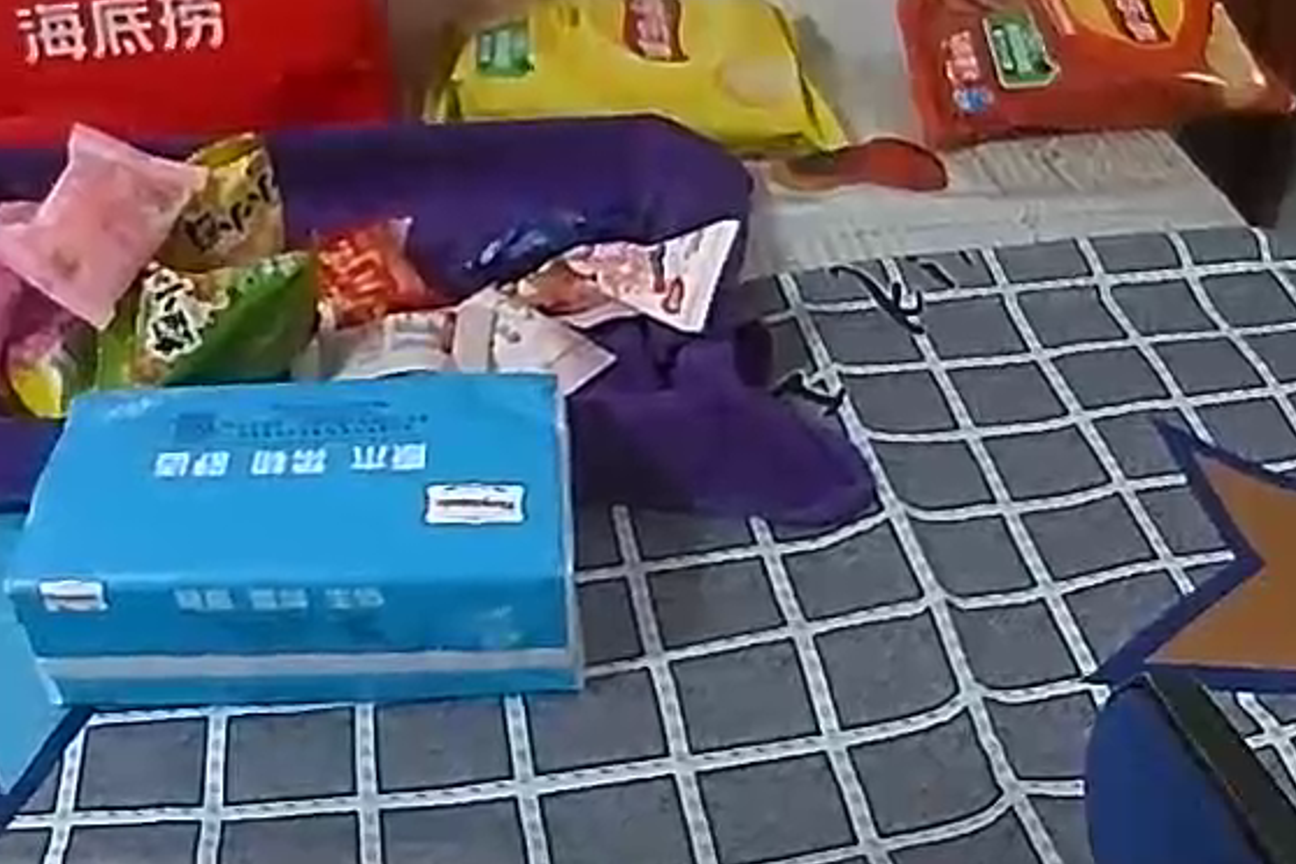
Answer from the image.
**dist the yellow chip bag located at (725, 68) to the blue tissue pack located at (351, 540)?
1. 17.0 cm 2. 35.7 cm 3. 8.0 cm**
2. 35.7 cm

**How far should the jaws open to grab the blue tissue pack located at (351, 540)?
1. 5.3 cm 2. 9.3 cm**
2. 9.3 cm

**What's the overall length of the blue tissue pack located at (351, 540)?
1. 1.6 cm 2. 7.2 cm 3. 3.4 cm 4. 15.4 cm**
4. 15.4 cm

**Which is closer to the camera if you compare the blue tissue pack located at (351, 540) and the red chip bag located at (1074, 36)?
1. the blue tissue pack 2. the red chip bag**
1. the blue tissue pack

